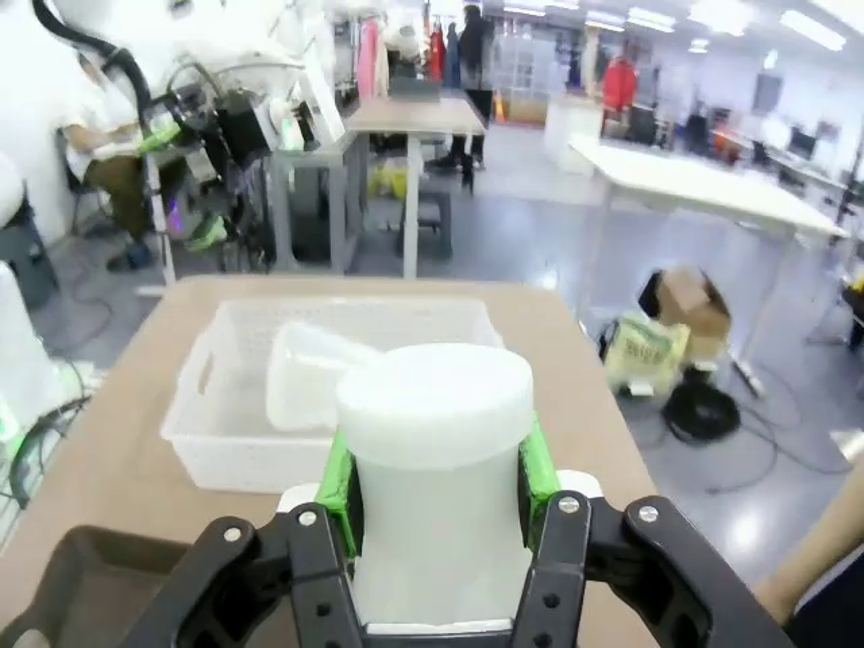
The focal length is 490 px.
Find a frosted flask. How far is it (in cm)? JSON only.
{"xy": [436, 417], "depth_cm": 11.4}
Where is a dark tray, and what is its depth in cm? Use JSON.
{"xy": [103, 574], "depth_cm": 28.8}
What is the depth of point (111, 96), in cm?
167.6
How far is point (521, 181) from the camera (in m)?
4.31
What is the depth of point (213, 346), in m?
0.45
